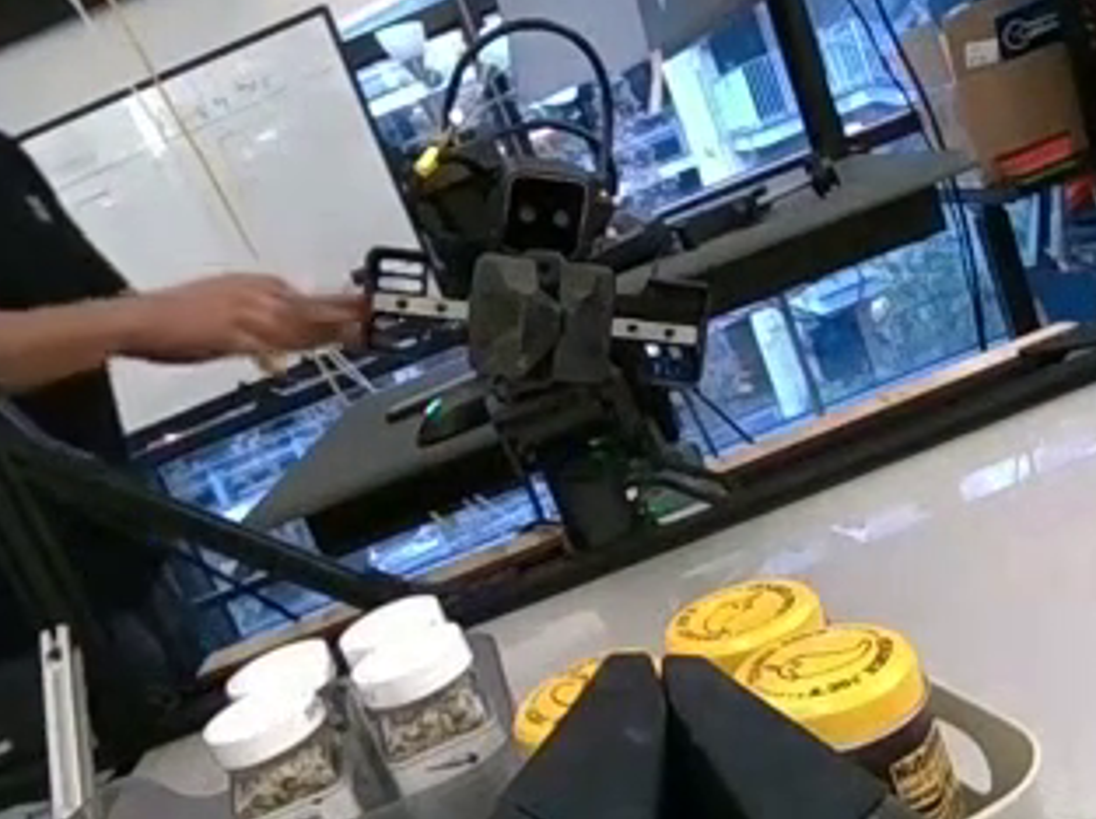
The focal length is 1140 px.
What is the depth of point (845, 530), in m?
0.690
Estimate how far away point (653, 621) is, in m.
0.670
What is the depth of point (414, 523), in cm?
115.4
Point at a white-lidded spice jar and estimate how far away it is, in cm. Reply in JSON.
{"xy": [271, 736], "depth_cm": 42.8}
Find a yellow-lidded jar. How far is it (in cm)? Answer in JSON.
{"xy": [838, 677], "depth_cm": 28.6}
